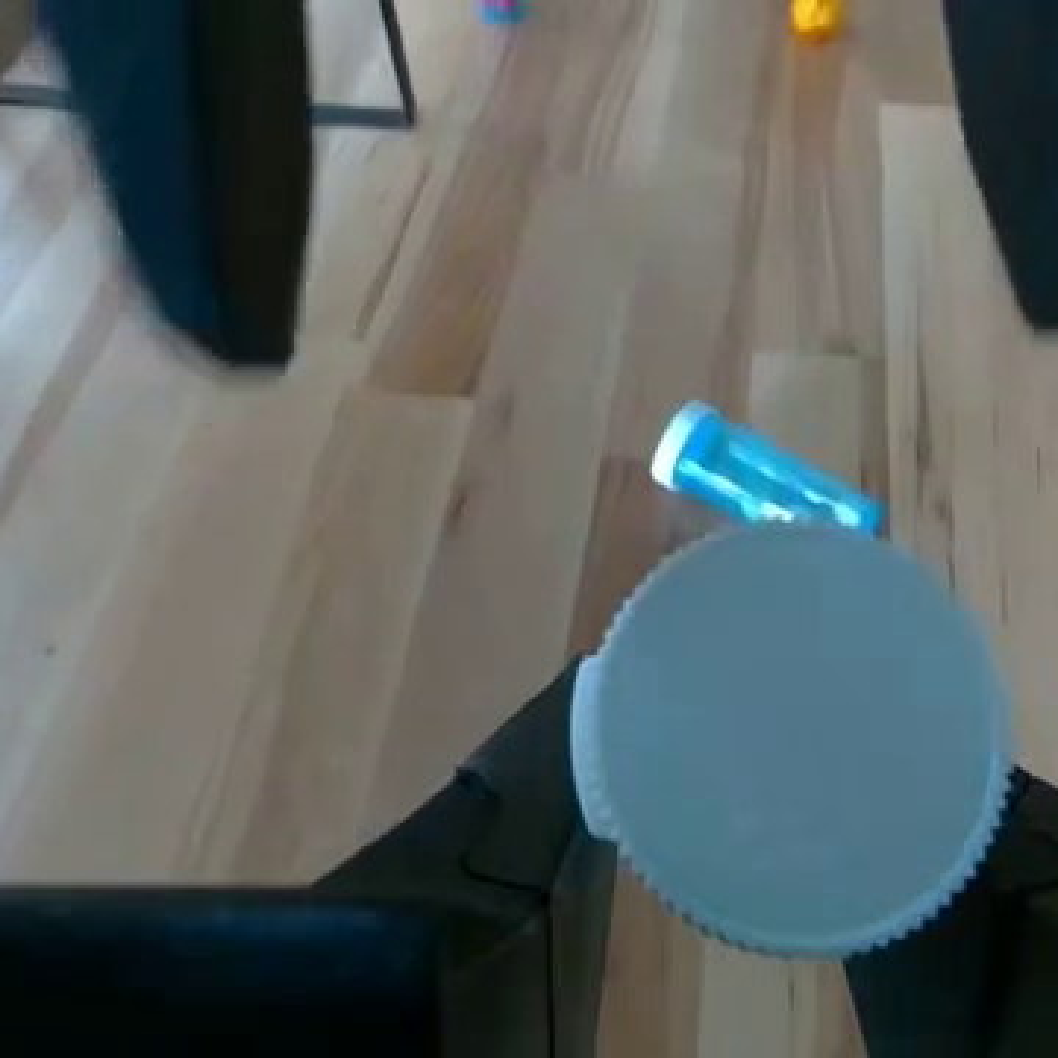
How wide is the white cap at (x=789, y=733), so I know how far to open the claw? (Unit: cm) Format: JSON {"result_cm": 2.7}
Identify the one closer to the camera: the white cap at (x=789, y=733) or the light blue bottle at (x=724, y=465). Format: JSON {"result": "white cap"}
I need the actual distance from the white cap at (x=789, y=733) to the light blue bottle at (x=724, y=465), not the on-screen one. (Unit: cm) Format: JSON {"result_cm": 21.4}
